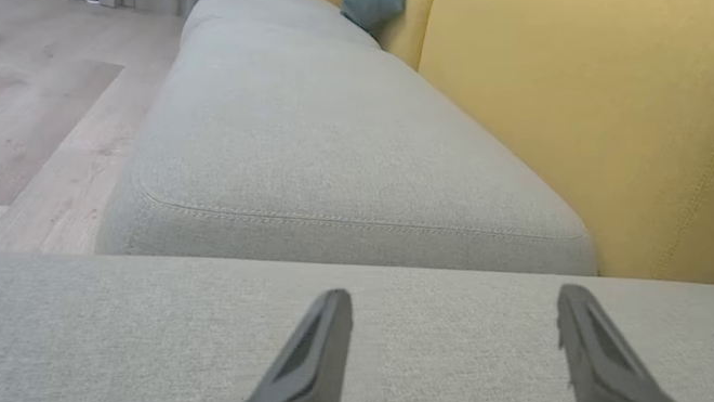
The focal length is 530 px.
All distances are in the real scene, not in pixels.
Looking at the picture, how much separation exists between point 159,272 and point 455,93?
99.9cm

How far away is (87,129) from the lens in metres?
1.535

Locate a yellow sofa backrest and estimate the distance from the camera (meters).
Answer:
(658, 106), 0.616 meters

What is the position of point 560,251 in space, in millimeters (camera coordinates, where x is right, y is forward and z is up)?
(246, 611, -60)

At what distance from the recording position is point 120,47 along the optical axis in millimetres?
2451

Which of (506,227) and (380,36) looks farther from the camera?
(380,36)

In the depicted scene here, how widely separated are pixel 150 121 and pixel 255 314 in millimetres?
468

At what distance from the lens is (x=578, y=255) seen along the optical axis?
24.74 inches

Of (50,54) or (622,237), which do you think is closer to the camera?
(622,237)

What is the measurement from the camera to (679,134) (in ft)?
1.904

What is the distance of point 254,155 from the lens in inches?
23.27

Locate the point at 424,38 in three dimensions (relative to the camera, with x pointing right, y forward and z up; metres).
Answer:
(0.193, 1.528, 0.454)

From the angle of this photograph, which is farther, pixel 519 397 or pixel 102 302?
pixel 102 302

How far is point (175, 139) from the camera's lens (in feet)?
2.044

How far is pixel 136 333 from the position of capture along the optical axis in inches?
11.16

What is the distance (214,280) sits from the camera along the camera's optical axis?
13.74 inches

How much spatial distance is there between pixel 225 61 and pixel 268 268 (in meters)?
0.656

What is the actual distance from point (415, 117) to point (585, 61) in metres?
0.271
